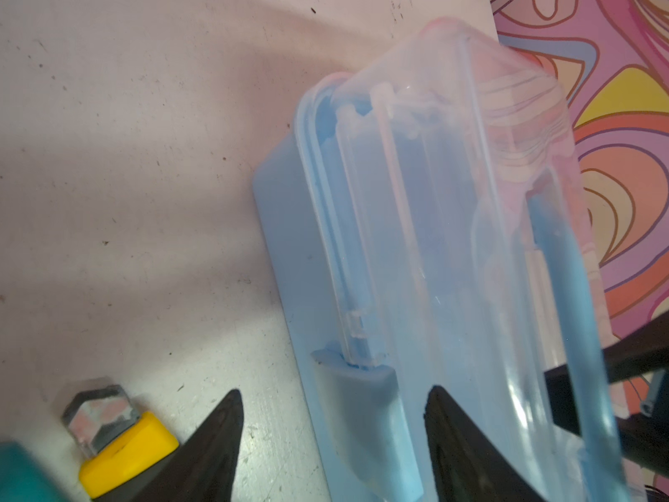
**Question:** Distance, the spot at (x=576, y=88) to the spot at (x=270, y=85), in inches?
**Answer:** 22.4 inches

**Question:** Distance, the spot at (x=30, y=152) to the spot at (x=618, y=330), in inches?
**Answer:** 30.5 inches

**Question:** Distance, the spot at (x=23, y=85) to the spot at (x=570, y=95), in inches?
**Answer:** 27.0 inches

**Question:** Which would the camera see as farther away: the spot at (x=30, y=152) or the spot at (x=152, y=88)?
**Answer:** the spot at (x=152, y=88)

**Question:** How much distance separates the camera from the spot at (x=23, y=85), in inches?
**Answer:** 4.5 inches

